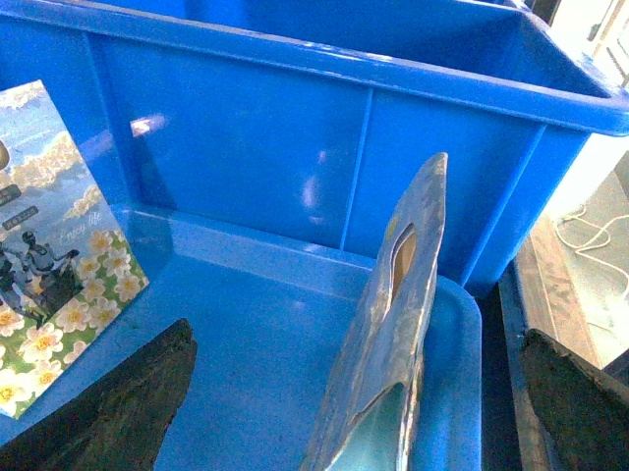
sideways offset the flower gift bag near [71, 272] vs gripper
[inches] Roughly is fine. Close to 7 inches left.
